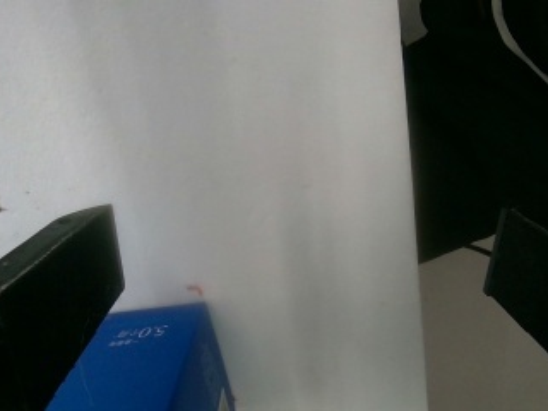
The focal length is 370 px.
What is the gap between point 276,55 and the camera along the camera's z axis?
0.203 meters

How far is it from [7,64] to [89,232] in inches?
7.48

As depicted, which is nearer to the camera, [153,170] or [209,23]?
[209,23]

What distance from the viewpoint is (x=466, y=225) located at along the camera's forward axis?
13.46 inches

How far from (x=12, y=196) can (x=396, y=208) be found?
0.789ft

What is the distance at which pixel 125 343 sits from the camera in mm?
219

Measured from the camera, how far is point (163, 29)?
199 mm

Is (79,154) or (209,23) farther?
(79,154)

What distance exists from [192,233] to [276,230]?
0.054 metres

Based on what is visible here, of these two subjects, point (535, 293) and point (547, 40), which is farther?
point (547, 40)

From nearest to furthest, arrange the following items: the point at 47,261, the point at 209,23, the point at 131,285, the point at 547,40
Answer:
the point at 47,261 → the point at 209,23 → the point at 131,285 → the point at 547,40

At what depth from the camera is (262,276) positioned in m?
0.246

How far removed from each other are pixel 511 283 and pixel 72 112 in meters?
0.226

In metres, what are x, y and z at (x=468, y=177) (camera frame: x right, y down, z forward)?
(0.166, -0.024, 0.320)

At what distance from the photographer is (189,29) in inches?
7.84

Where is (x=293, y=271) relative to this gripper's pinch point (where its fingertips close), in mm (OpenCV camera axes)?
(6, 36, 131)

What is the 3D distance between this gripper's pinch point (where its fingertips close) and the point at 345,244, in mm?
131

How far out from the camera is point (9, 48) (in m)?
0.203

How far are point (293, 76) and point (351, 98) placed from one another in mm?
35

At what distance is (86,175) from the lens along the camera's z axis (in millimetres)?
225

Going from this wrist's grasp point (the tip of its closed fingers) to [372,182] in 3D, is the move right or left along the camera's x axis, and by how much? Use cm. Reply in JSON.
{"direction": "right", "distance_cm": 5.2}

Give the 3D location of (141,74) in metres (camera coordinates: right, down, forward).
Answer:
(-0.075, -0.073, 0.206)

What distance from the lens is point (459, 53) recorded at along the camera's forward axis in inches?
12.44

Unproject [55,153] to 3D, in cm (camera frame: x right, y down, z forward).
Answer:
(-13.2, -3.2, 22.1)

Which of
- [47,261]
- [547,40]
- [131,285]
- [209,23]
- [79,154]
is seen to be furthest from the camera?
[547,40]

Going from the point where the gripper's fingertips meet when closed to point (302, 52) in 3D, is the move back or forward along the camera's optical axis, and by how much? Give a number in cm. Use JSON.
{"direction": "forward", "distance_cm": 8.9}

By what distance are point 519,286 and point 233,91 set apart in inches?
6.66
